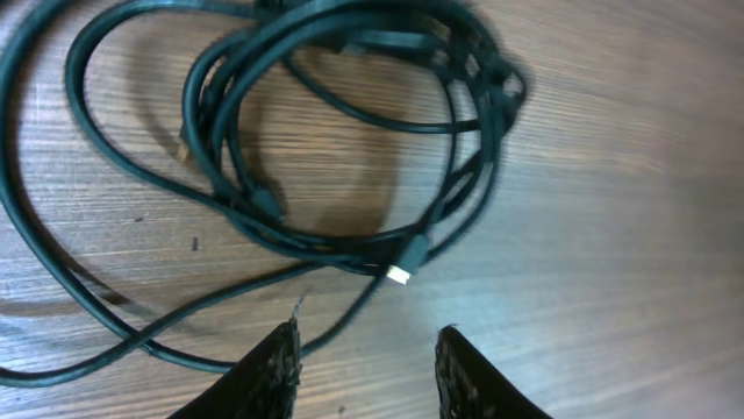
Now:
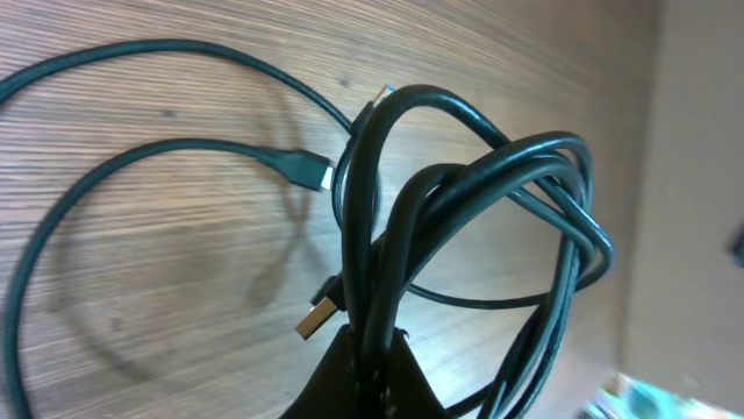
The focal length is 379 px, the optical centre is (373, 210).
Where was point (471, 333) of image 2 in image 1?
[573, 329]
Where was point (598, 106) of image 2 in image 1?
out of view
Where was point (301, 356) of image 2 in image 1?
[375, 314]
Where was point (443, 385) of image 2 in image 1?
[528, 379]
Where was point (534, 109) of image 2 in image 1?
[718, 65]
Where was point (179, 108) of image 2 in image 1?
hidden
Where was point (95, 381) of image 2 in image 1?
[172, 295]
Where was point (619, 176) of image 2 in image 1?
out of view
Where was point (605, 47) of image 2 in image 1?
out of view
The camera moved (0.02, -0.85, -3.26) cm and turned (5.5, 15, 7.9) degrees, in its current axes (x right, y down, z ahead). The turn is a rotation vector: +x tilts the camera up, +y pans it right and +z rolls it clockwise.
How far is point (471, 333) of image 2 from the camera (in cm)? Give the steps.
Same point in image 1: (573, 329)
Lens distortion: small
Corrected for the turn = (573, 329) rotated by (-5.5, -15, -7.9) degrees = (479, 336)
Shift in x = 479 - 471 = 8 px, too small to triangulate
Depth by eye ~ 38.8 cm
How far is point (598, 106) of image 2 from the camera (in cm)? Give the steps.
Same point in image 1: out of view, so can't triangulate
Depth by eye ~ 53.4 cm
